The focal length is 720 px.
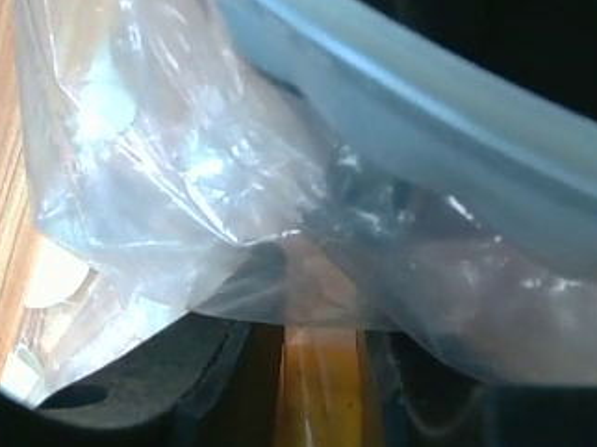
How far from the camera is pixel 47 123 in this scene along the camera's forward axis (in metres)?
0.175

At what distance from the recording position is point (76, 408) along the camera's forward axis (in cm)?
7.1

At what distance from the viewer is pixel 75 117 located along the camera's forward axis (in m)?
0.173

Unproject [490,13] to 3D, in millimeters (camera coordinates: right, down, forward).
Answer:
(17, -18, 61)

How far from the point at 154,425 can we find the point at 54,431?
17 mm

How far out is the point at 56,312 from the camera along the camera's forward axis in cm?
18.6

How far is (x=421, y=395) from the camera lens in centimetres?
7.6

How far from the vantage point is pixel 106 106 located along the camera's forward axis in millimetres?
171

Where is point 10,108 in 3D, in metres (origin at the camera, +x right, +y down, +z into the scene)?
(-0.070, -0.028, 0.178)

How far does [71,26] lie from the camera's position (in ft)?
0.557

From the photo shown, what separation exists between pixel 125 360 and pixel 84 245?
0.092m

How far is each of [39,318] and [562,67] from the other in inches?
6.19

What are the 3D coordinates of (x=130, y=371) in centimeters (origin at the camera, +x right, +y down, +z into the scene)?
(-1.9, 1.7, 8.6)

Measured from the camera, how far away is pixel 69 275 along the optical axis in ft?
0.601

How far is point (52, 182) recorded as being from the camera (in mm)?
177

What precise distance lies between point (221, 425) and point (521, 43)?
5.4cm
